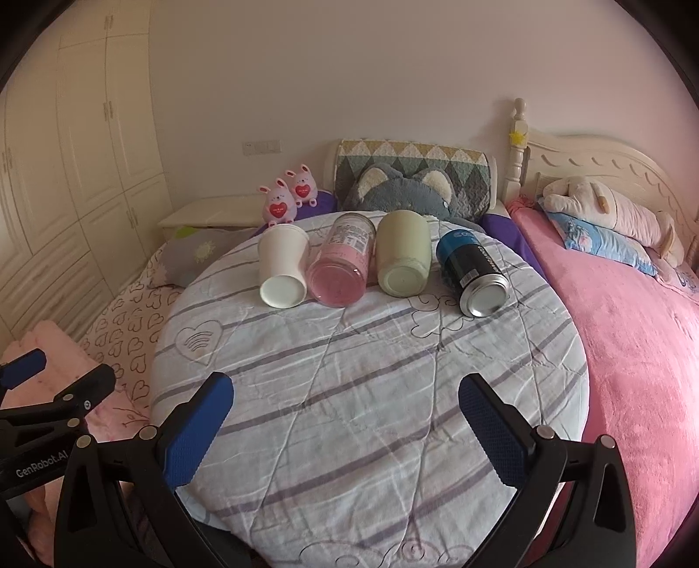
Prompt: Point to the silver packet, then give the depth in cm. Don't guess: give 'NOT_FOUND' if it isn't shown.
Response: NOT_FOUND

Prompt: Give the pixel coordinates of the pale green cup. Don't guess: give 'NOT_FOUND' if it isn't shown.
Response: (403, 258)

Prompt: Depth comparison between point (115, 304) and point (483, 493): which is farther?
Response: Probably point (115, 304).

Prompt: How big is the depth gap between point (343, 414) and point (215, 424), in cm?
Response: That's about 12.0 cm.

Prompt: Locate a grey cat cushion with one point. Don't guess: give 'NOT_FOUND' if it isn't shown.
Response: (402, 192)

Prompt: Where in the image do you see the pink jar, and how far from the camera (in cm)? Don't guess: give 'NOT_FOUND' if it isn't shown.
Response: (343, 266), 28.9 cm

